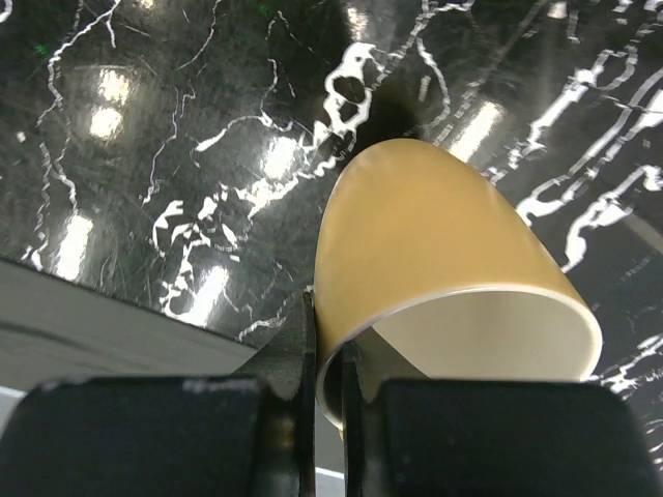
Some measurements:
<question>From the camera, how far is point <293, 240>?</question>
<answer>0.239 m.</answer>
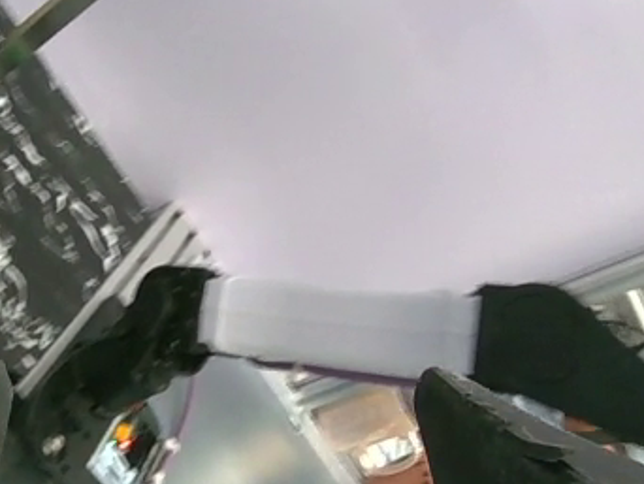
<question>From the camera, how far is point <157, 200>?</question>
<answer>0.847 m.</answer>
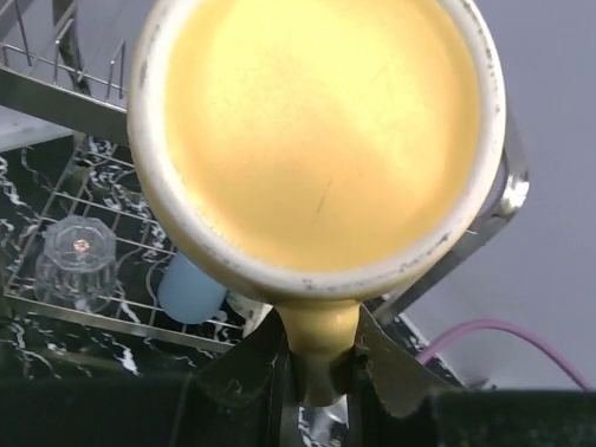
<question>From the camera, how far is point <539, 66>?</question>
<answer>0.524 m.</answer>
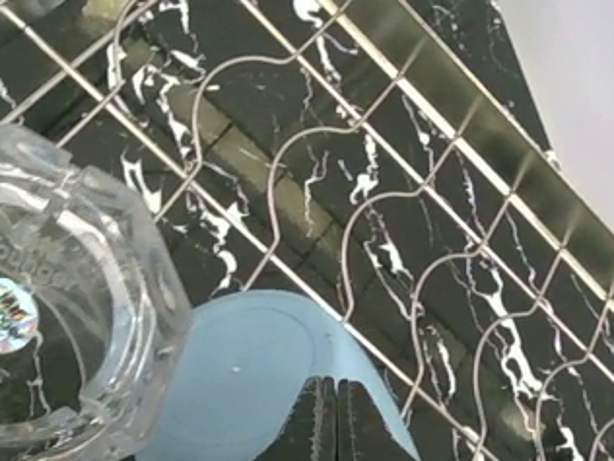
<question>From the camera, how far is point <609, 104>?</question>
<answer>0.505 m.</answer>
